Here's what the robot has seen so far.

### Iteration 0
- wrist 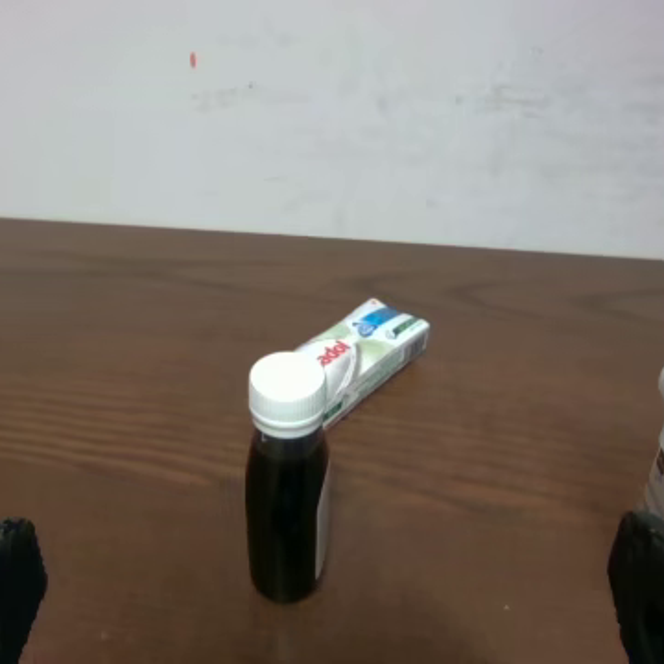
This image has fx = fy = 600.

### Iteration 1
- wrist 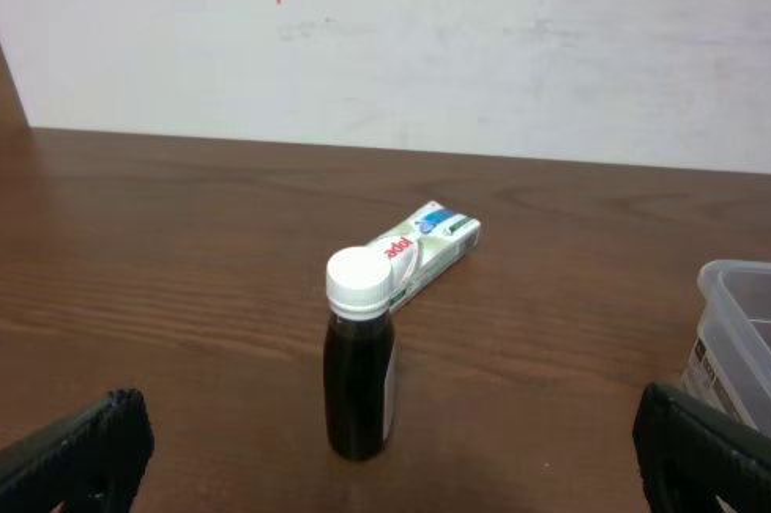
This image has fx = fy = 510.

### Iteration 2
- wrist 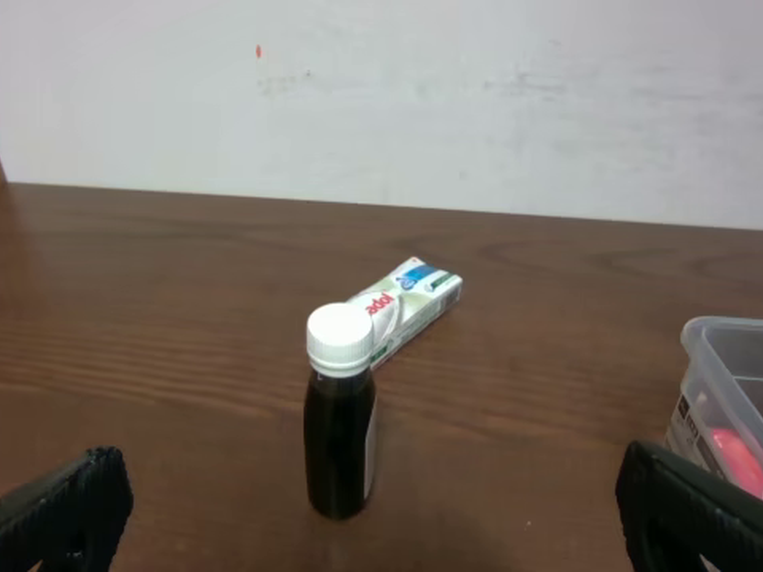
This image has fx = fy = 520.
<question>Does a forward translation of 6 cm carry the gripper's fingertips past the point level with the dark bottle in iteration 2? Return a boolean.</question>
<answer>False</answer>
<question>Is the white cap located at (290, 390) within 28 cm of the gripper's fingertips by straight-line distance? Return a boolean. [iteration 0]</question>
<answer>True</answer>
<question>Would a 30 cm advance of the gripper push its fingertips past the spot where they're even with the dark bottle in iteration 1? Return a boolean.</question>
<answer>True</answer>
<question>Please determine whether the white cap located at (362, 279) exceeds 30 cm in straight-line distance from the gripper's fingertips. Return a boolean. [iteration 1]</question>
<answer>False</answer>
